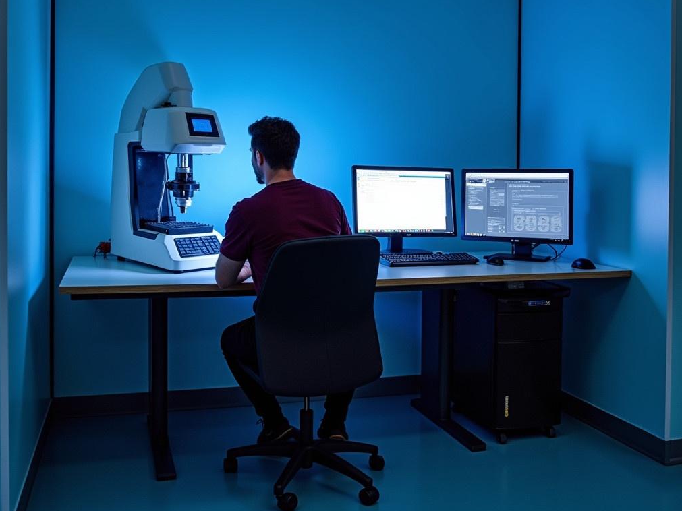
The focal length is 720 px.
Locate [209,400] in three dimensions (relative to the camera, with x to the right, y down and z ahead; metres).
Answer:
(-0.61, 0.68, 3.35)

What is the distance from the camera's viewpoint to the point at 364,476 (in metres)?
2.34

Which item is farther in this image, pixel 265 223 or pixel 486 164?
pixel 486 164

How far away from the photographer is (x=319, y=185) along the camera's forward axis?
3.43 m

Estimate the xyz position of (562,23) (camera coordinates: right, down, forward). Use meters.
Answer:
(1.01, -1.06, 3.29)

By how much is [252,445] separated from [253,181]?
1293 millimetres

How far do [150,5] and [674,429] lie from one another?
2749 mm

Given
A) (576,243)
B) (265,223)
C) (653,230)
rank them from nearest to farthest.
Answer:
1. (265,223)
2. (653,230)
3. (576,243)

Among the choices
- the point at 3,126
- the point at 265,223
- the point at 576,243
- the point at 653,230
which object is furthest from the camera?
the point at 576,243

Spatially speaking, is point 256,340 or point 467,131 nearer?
point 256,340

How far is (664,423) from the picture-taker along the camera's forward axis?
2.69 metres

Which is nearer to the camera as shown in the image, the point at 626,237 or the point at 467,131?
the point at 626,237

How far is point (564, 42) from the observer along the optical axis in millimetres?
3273

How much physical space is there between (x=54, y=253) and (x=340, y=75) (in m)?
1.52

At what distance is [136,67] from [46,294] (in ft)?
3.44

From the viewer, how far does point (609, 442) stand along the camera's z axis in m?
2.92

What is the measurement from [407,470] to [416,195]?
1.21m

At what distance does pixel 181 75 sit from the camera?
2.75 meters

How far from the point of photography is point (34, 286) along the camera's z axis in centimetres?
261

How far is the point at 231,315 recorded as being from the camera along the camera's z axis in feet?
11.1

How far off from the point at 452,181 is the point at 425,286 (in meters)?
0.77

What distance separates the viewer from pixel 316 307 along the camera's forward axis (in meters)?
2.18

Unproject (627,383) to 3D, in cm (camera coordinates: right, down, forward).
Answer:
(115, 52, 290)
